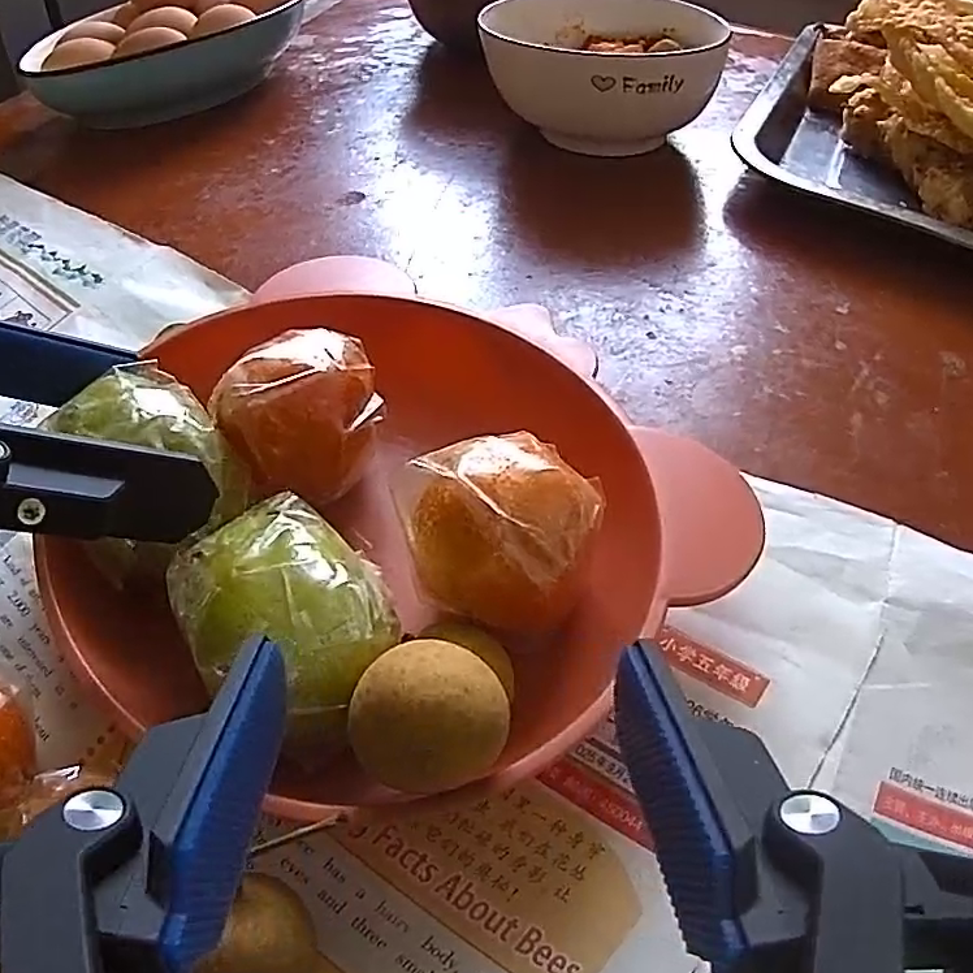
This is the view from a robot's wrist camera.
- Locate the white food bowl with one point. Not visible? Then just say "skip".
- 602,73
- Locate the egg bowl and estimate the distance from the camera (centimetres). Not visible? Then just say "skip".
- 164,64, 36.8 centimeters
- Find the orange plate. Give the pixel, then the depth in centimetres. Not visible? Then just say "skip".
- 459,333, 21.4 centimeters
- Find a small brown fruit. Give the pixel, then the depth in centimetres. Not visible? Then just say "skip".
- 429,713, 12.0 centimeters
